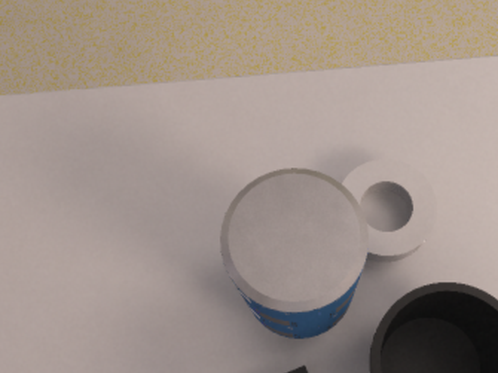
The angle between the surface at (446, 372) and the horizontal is 0 degrees.
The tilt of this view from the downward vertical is 19 degrees.
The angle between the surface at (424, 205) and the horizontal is 0 degrees.
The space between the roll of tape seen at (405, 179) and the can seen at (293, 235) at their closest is 6 millimeters.
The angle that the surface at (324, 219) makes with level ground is 0 degrees.
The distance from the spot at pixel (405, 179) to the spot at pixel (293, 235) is 136 millimeters.
